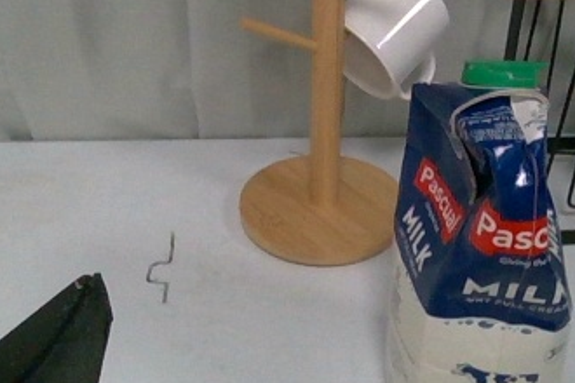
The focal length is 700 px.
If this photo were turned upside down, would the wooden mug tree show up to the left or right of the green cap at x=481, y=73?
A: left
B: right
B

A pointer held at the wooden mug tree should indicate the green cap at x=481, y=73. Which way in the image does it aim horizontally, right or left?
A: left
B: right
B

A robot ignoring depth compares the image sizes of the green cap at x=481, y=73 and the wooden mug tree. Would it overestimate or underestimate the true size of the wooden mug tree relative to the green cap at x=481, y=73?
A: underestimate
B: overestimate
A

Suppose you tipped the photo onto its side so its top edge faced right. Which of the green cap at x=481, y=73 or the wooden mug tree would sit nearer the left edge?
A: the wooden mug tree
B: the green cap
A

